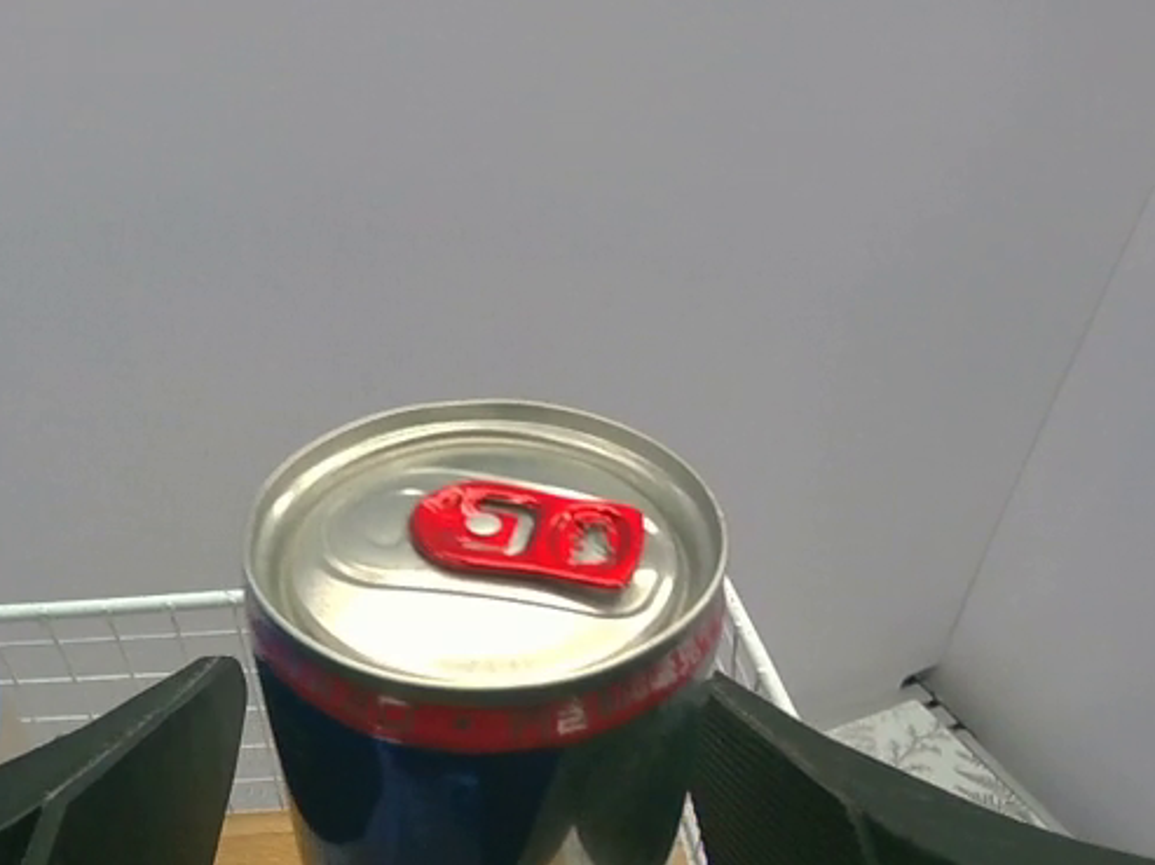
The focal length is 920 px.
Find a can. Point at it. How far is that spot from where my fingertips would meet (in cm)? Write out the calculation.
Where the fingertips would meet: pixel (453, 680), depth ≈ 14.9 cm
Can: pixel (488, 577), depth ≈ 9.4 cm
Ahead = object depth - fingertip depth = 9.4 - 14.9 = -5.5 cm
Right of the fingertips ≈ 0.4 cm
Down from the fingertips ≈ -1.7 cm
Distance = sqrt(ahead^2 + right^2 + down^2) = sqrt((-5.5)^2 + 0.4^2 + (-1.7)^2) = 5.8 cm
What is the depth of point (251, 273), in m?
0.421
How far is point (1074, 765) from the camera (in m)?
0.719
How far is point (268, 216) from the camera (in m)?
0.409
